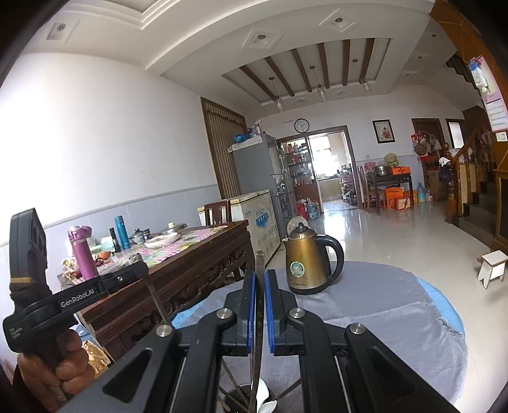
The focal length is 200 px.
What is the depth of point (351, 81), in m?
2.882
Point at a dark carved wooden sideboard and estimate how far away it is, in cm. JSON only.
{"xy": [120, 319], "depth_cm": 40.8}
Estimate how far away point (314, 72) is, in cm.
254.5
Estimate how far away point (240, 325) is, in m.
0.074
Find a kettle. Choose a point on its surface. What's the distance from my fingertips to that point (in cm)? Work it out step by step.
Where the fingertips would meet: at (259, 278), depth ≈ 12.9 cm
Kettle: at (309, 274), depth ≈ 59.9 cm
Forward = object depth − fingertip depth = 59.9 − 12.9 = 47.0 cm
Right of the fingertips ≈ 16.7 cm
Down from the fingertips ≈ 12.6 cm
Straight-line distance = √(forward² + right² + down²) = √(47.0² + 16.7² + 12.6²) = 51.4 cm
